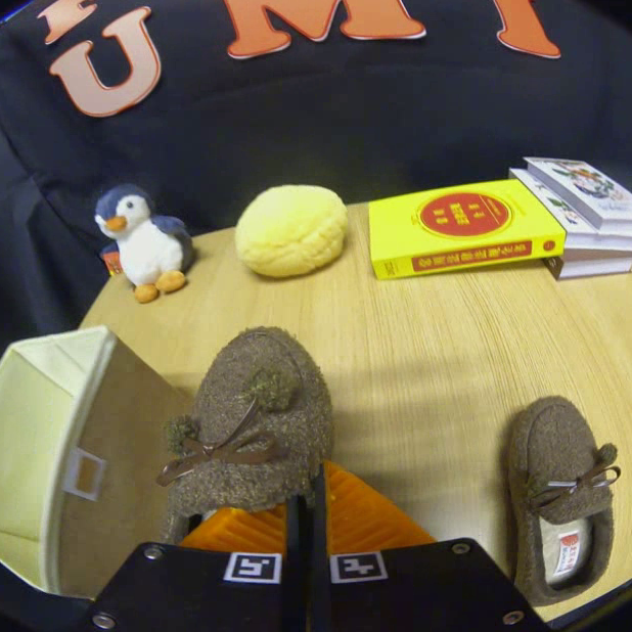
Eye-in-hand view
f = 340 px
What distance separates the wooden table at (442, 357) from the yellow book at (463, 226) (m)?
=> 0.21
Please work out how wide the yellow round cushion is. Report lengths in m.
=> 0.16
Determine the distance from the brown fuzzy shoe at (251, 422) to the plush penguin at (142, 242). Report lengths in m.
=> 0.50
